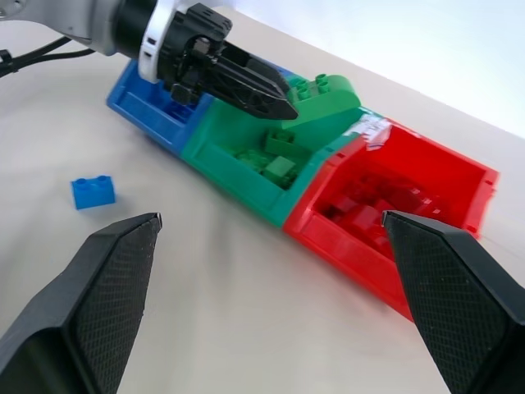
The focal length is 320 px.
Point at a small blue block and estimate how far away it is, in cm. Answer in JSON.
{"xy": [95, 192], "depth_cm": 26.5}
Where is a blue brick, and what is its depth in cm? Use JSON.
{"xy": [143, 102], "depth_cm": 32.7}
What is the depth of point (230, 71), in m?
0.223
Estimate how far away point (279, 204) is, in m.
0.268
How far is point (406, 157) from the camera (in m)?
0.331
